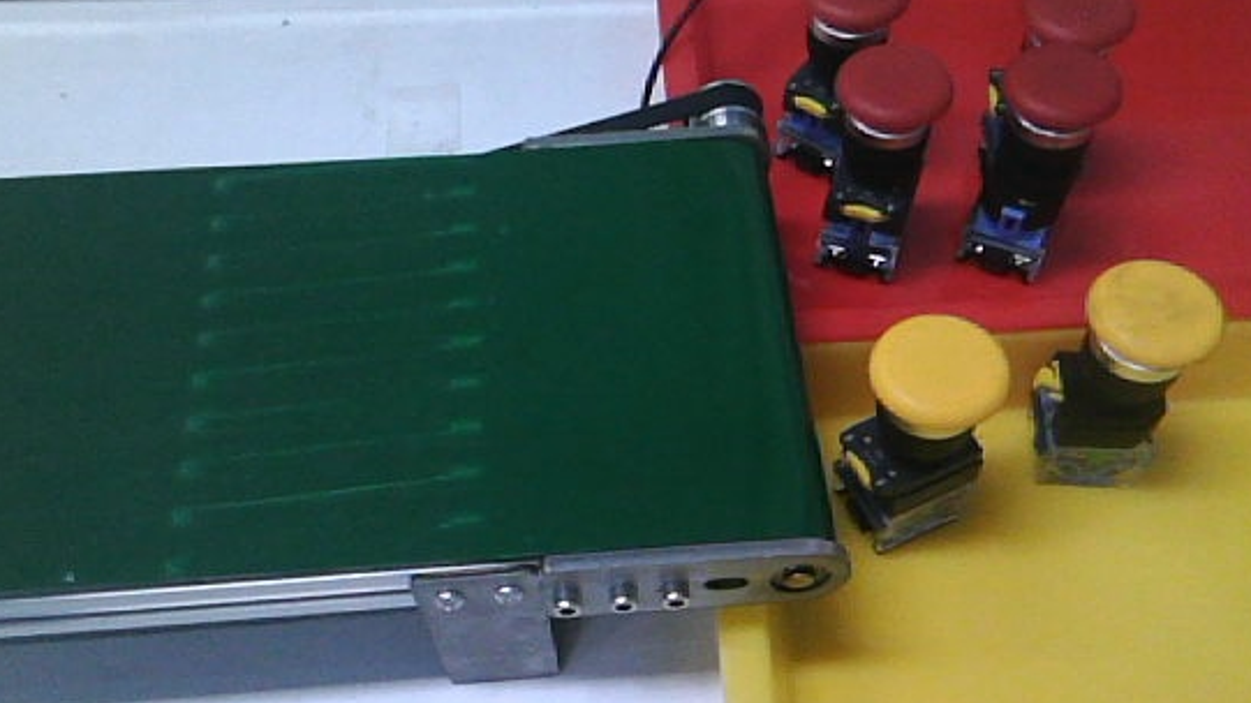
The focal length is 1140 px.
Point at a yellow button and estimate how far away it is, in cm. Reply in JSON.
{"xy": [937, 366], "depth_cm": 31.0}
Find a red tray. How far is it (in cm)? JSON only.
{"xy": [1240, 167], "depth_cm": 45.5}
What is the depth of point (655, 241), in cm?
34.6
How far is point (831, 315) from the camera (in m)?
0.383
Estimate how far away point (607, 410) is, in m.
0.314
